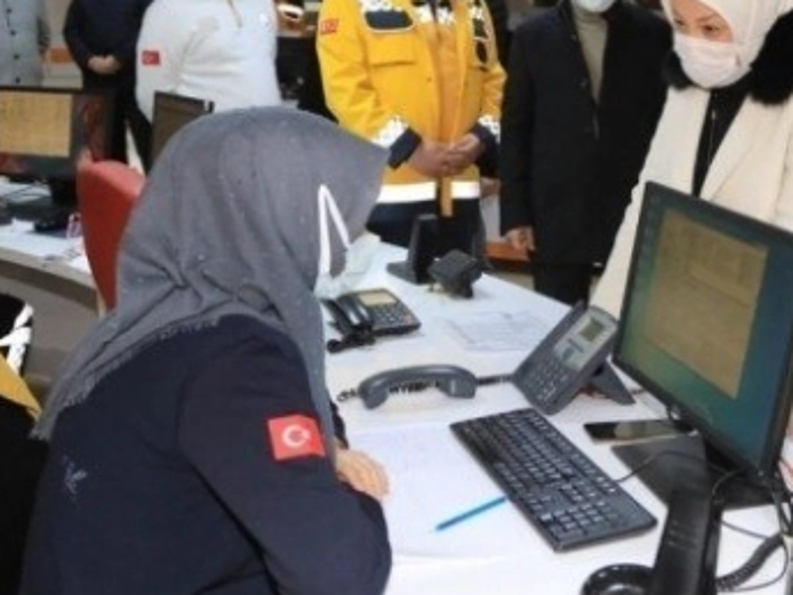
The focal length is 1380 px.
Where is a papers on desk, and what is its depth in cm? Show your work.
Position in the image: (439, 496)
Edges: (365, 430), (499, 556)
Size in the image = √((499 − 365)² + (556 − 430)²) = 184 px
Real size ≈ 26.3 cm
Depth = focal length × real size / size in the image = 1380 × 26.3 / 184 = 197.2 cm
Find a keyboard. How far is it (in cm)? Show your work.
Position in the image: (552, 480)
Edges: (462, 420), (628, 536)
Size in the image = √((628 − 462)² + (536 − 420)²) = 203 px
Real size ≈ 28.9 cm
Depth = focal length × real size / size in the image = 1380 × 28.9 / 203 = 196.5 cm
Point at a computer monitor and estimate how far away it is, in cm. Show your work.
Position in the image: (715, 342)
Edges: (711, 204), (724, 503)
Size in the image = √((724 − 711)² + (503 − 204)²) = 299 px
Real size ≈ 41.1 cm
Depth = focal length × real size / size in the image = 1380 × 41.1 / 299 = 189.7 cm
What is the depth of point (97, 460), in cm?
164.2
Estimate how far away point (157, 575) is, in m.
1.66
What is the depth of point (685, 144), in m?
2.48
